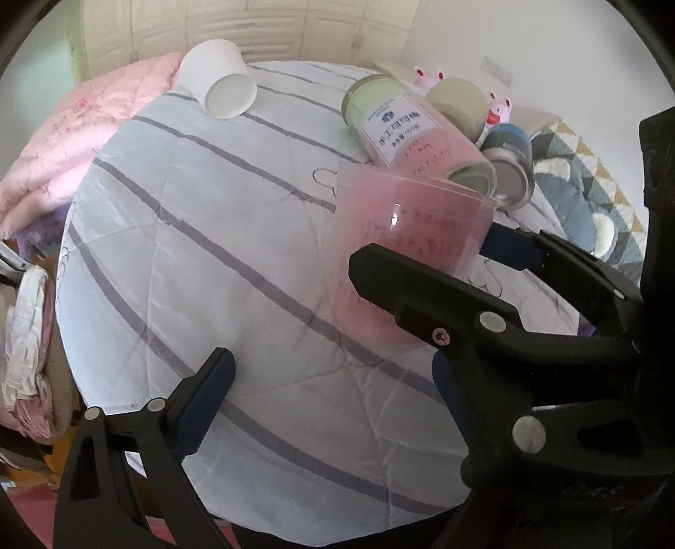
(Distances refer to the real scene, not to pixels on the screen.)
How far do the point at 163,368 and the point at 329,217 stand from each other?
0.128m

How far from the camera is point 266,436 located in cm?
9.7

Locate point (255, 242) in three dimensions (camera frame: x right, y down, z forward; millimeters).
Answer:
(-44, -20, 142)

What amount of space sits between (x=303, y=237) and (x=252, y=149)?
9.7cm

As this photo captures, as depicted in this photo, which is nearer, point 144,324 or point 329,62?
point 144,324

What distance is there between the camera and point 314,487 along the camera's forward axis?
0.290ft

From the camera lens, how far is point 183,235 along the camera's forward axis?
0.135m

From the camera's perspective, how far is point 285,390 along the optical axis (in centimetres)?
10.9

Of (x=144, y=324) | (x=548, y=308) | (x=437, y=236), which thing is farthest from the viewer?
(x=548, y=308)

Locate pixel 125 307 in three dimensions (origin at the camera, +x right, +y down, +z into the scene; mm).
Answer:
(-112, 16, 107)

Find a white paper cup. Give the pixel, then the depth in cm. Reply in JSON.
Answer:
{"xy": [220, 85], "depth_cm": 16.4}

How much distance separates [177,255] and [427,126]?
0.539 ft

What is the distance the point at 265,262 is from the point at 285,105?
193 millimetres

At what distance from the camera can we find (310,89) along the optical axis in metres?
0.255

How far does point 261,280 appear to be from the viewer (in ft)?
0.433

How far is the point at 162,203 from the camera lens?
0.470 feet

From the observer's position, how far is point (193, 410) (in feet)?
0.232
